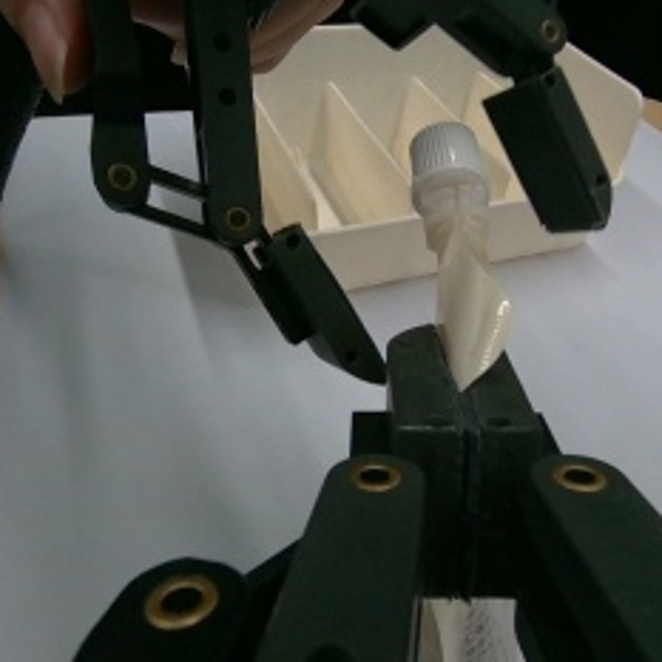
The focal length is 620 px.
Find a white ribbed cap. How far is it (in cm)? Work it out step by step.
Pixel: (441, 146)
Edges: (410, 149), (478, 152)
Span in pixels = √((478 − 410)² + (152 − 149)²) = 68 px
Physical span ≈ 1.4 cm
Depth = focal length × physical span ÷ span in pixels = 620 × 1.4 ÷ 68 = 12.8 cm
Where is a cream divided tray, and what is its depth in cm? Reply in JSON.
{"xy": [419, 95], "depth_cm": 39.6}
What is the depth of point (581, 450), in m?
0.269
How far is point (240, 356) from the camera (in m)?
0.292
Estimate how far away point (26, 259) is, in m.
0.327
